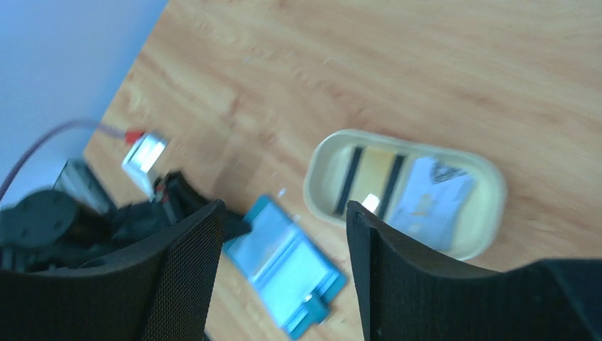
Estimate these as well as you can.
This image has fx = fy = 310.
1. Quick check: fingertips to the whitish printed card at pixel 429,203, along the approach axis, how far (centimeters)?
The whitish printed card at pixel 429,203 is 9.8 cm ahead.
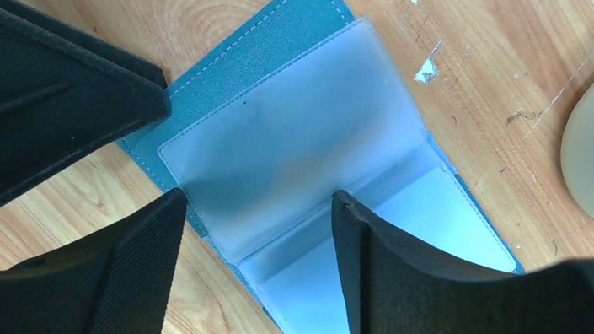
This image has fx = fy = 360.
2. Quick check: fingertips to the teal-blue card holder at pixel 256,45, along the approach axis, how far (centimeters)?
The teal-blue card holder at pixel 256,45 is 4.3 cm ahead.
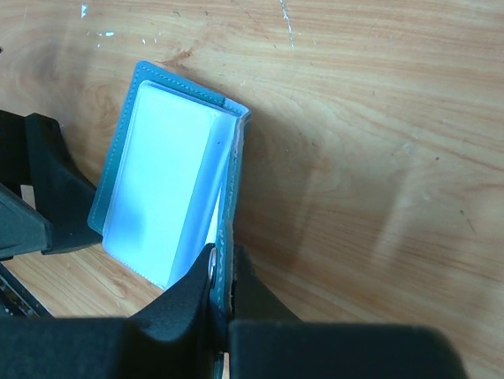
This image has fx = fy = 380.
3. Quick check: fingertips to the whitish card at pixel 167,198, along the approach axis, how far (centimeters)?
The whitish card at pixel 167,198 is 4.5 cm ahead.
